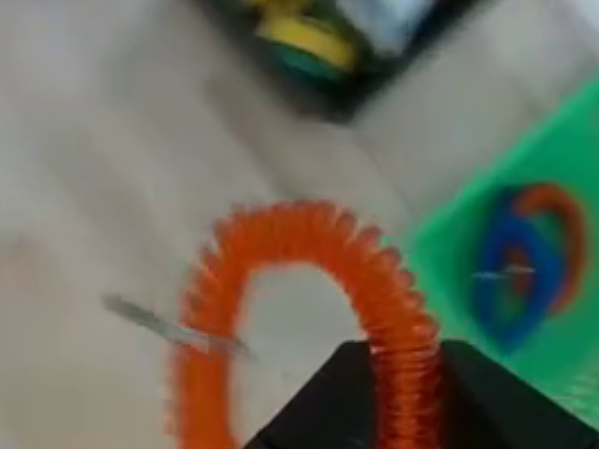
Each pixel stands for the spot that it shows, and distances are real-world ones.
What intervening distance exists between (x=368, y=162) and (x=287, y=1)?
0.243 ft

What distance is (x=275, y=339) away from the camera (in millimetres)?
300

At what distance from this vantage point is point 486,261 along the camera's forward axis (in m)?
0.32

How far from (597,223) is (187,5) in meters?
0.21

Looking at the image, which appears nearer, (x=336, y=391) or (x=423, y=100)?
(x=336, y=391)

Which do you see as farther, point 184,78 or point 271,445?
point 184,78

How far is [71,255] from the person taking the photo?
290 millimetres

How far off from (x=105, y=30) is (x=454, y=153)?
0.513 ft

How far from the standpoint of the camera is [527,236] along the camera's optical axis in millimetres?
327

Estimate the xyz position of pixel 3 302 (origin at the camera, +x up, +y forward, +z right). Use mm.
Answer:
(-29, 282, -110)

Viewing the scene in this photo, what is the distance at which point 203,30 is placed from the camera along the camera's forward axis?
31.7 centimetres

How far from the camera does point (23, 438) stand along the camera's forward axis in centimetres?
27.5

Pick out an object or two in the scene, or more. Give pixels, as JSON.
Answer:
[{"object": "red coil ring", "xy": [307, 366]}]

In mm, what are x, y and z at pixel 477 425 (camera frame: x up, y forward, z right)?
(-22, 79, 20)

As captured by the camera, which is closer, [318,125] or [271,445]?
[271,445]

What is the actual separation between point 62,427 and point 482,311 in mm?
176

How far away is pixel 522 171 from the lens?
334 millimetres

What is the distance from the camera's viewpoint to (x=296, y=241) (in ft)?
0.36
